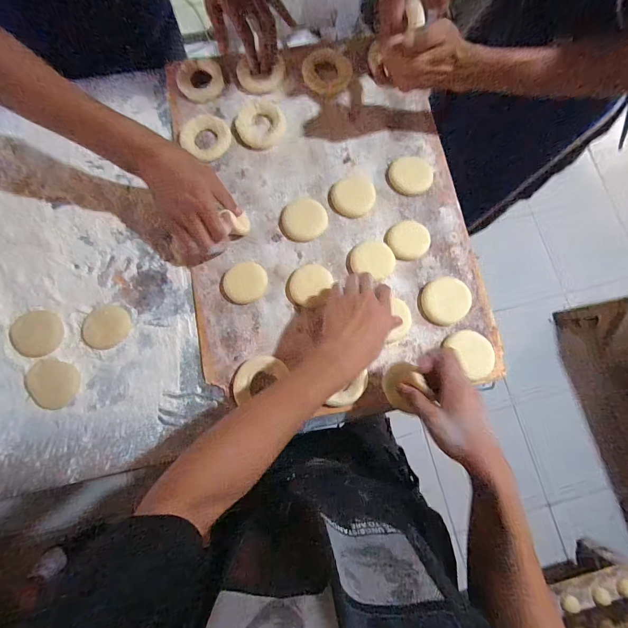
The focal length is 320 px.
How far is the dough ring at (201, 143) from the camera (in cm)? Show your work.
Endpoints: (185, 122), (227, 151)
Actual size ≈ 8.0 cm
Apparent size = √((227 - 185)² + (151 - 122)²) = 51 px
Distance = focal length × actual size / apparent size = 320 × 8.0 / 51 = 50.2 cm
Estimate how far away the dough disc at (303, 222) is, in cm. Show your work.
Endpoints: (279, 220), (328, 220)
Actual size ≈ 7.6 cm
Apparent size = 328 - 279 = 49 px
Distance = focal length × actual size / apparent size = 320 × 7.6 / 49 = 49.6 cm
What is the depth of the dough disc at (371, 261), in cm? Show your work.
Endpoints: (346, 260), (396, 260)
Actual size ≈ 7.3 cm
Apparent size = 396 - 346 = 50 px
Distance = focal length × actual size / apparent size = 320 × 7.3 / 50 = 46.7 cm
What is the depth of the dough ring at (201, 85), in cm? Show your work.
Endpoints: (175, 80), (224, 80)
Actual size ≈ 8.0 cm
Apparent size = 224 - 175 = 49 px
Distance = focal length × actual size / apparent size = 320 × 8.0 / 49 = 52.2 cm
